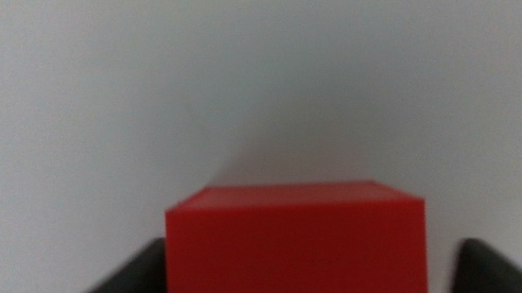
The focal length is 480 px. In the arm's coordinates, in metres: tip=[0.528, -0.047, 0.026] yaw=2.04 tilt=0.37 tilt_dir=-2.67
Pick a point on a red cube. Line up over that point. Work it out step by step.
Red cube: at (298, 257)
Where the gripper would land: (314, 276)
Offset right in the image ≈ -0.004 m
Offset up in the image ≈ 0.009 m
Image right, in the arm's axes = (cos(yaw), sin(yaw)) = (cos(2.04), sin(2.04)) = (-0.452, 0.892)
Image up, in the arm's axes = (-sin(yaw), cos(yaw)) = (-0.892, -0.452)
Move = offset right * image right + offset up * image up = -0.004 * (-0.452, 0.892) + 0.009 * (-0.892, -0.452) = (-0.006, -0.008) m
Goal = tip + move = (0.528, -0.047) + (-0.006, -0.008) = (0.522, -0.055) m
Length of the move = sqrt((-0.006)^2 + (-0.008)^2) = 0.010 m
Already lined up (within 0.02 m)? 0.010 < 0.02, so yes
